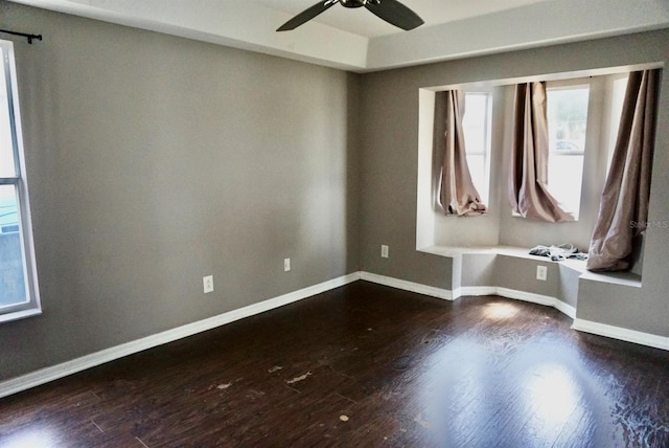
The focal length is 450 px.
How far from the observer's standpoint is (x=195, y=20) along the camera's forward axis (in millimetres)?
3033

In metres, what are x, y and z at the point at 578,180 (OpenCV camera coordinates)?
(2.33, -0.41, 4.32)

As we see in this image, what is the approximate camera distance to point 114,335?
3.09 metres

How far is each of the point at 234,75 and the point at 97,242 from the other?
162 cm

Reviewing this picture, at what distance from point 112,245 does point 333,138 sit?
2.36 m

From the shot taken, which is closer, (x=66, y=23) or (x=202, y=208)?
(x=66, y=23)

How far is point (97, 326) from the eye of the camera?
300cm

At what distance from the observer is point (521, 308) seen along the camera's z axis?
13.5 feet

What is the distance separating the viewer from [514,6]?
3.40m

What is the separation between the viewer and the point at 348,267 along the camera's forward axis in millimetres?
4945

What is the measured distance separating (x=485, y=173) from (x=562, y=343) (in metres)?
2.02

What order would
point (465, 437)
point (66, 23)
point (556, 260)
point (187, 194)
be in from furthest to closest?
point (556, 260) → point (187, 194) → point (66, 23) → point (465, 437)

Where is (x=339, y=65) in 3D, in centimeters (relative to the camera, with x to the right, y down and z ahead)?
(4, -150, 428)

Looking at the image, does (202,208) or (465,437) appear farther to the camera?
(202,208)

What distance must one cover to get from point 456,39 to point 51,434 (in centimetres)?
388

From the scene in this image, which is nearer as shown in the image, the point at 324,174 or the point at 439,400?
the point at 439,400

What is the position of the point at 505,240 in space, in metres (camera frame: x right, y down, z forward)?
(1.81, 0.17, 4.79)

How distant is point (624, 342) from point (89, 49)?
4199 millimetres

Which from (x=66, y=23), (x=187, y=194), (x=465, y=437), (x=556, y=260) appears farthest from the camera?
(x=556, y=260)

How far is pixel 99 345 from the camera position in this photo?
3.02m

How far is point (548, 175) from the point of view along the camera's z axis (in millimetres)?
4457

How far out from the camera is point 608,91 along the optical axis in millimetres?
4016

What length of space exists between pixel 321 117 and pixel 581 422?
3.22 metres
